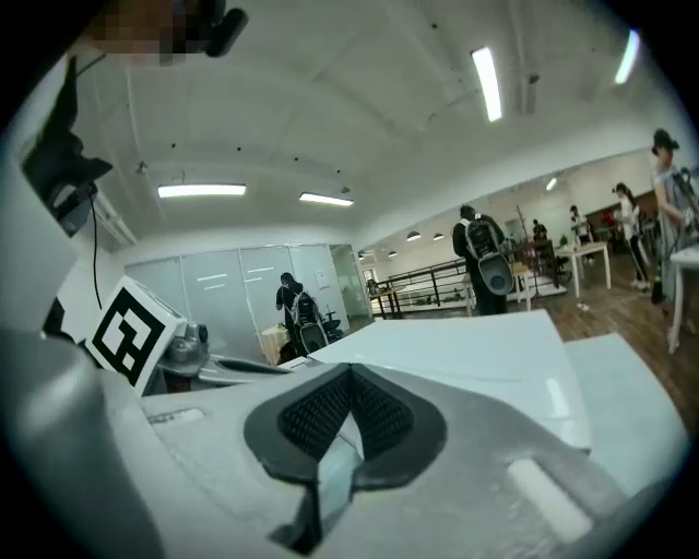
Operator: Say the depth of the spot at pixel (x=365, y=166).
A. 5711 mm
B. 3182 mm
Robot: B
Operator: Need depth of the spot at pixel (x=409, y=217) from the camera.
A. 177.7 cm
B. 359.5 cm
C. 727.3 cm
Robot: B
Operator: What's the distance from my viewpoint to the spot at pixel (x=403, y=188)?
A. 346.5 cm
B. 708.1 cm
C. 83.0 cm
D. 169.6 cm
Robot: A
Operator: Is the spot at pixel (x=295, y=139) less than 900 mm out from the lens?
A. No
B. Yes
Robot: A
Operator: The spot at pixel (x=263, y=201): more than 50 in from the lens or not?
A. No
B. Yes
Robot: B
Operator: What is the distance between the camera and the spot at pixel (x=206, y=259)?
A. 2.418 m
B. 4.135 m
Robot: A
